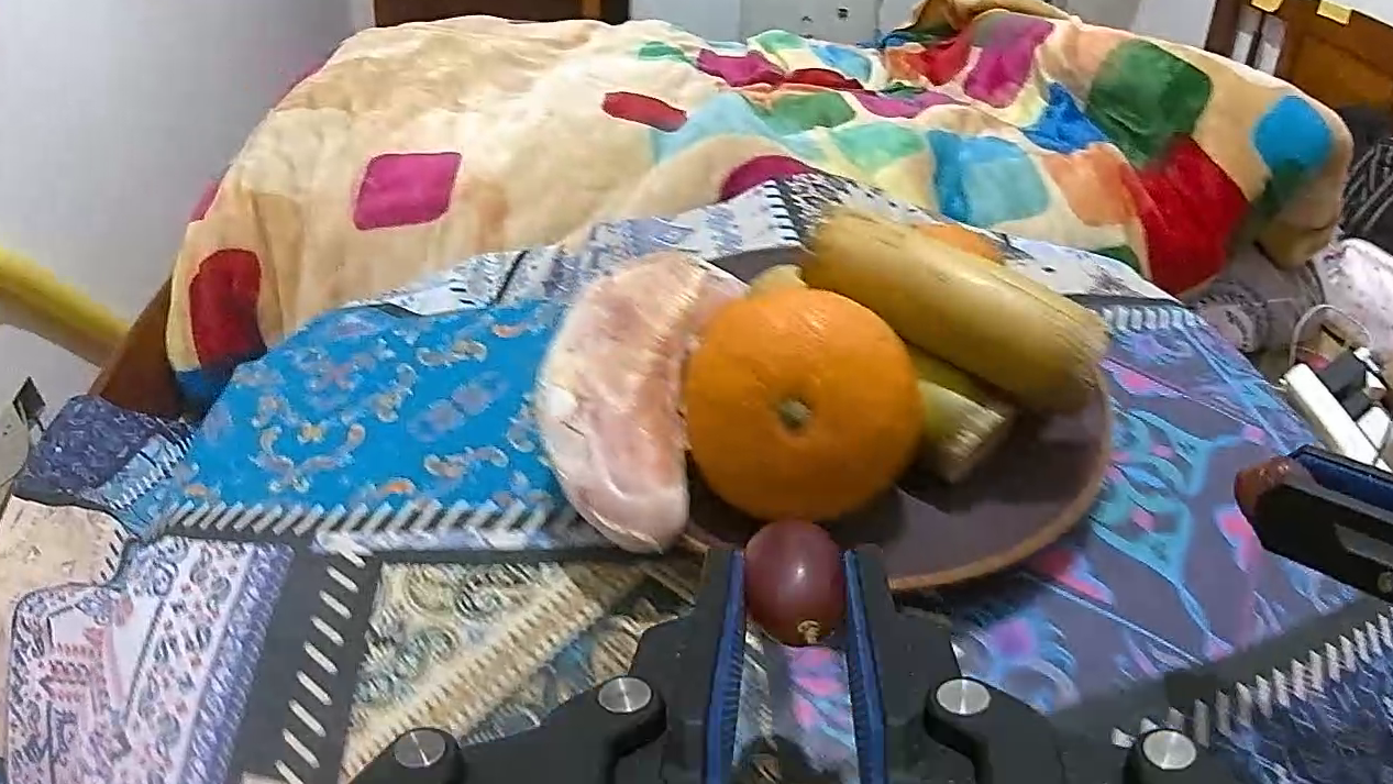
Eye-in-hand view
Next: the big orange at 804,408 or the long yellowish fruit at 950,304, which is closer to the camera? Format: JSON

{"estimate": "big orange"}

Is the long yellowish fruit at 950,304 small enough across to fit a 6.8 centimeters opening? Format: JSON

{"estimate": true}

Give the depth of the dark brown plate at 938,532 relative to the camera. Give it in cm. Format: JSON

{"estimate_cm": 19.9}

